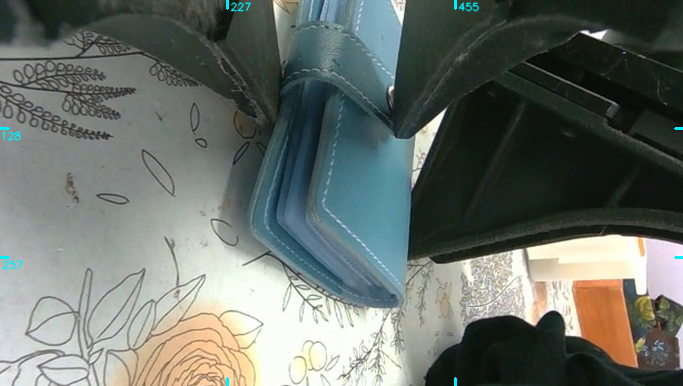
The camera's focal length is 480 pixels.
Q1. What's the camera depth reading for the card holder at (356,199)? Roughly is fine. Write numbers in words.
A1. one hundred thirty-seven millimetres

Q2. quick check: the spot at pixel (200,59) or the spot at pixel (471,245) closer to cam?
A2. the spot at pixel (200,59)

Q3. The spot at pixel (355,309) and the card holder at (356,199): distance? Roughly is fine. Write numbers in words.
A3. fifty-seven millimetres

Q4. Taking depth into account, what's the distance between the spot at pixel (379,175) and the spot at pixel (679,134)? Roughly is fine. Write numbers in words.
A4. ninety millimetres

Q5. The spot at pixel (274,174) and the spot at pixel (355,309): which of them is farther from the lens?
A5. the spot at pixel (355,309)

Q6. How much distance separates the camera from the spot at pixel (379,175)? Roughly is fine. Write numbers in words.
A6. one hundred fifty-three millimetres

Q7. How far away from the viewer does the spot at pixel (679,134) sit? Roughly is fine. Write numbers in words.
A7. one hundred forty-three millimetres

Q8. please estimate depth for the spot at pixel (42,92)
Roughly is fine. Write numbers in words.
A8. ninety-five millimetres

